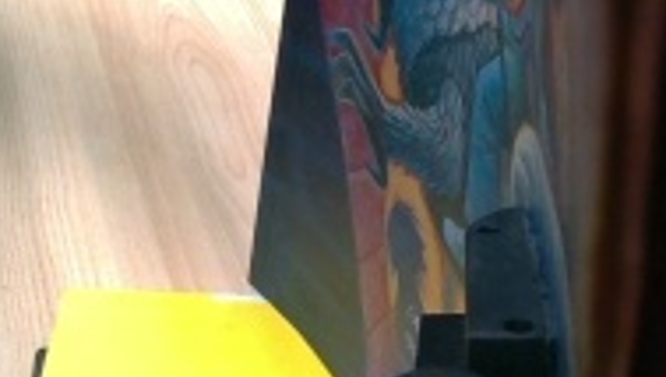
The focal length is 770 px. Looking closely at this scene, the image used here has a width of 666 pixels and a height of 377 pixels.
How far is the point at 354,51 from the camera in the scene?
17.4 cm

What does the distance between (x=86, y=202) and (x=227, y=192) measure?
0.184 ft

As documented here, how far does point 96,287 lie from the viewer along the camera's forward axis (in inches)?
11.68

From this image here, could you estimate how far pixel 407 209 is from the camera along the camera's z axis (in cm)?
16.0

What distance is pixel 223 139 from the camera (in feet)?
1.261

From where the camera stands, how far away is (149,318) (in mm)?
220

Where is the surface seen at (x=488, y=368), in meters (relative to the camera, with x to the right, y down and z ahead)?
(0.016, 0.018, 0.076)

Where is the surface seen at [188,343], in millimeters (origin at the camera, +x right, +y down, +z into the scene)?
(-37, 42, 216)

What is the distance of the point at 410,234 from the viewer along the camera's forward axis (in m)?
0.158

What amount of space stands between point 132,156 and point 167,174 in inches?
0.69

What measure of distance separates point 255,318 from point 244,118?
19.1cm

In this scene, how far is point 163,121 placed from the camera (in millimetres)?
387

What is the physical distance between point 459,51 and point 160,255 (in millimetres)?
213

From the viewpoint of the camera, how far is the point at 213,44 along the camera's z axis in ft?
1.493

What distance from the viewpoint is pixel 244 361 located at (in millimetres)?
214

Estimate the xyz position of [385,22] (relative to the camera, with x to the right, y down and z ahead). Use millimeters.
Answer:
(11, -34, 160)
